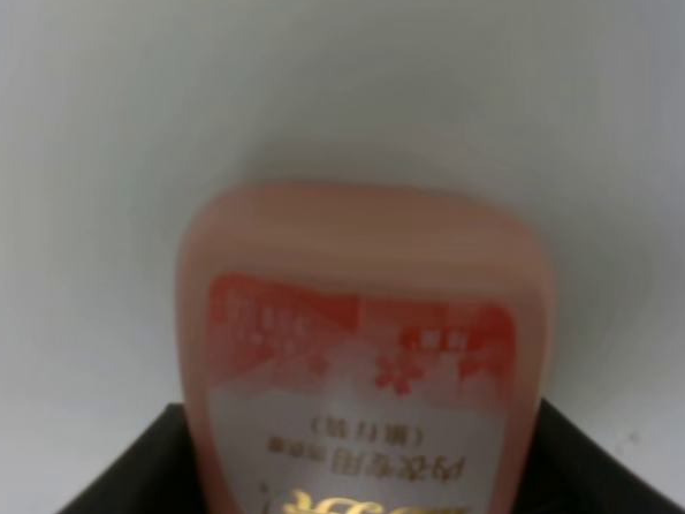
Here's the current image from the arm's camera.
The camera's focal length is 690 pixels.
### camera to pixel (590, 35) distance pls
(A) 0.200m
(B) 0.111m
B

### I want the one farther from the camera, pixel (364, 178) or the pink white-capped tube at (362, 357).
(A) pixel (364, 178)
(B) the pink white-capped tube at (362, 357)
A

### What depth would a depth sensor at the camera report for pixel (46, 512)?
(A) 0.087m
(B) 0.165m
A

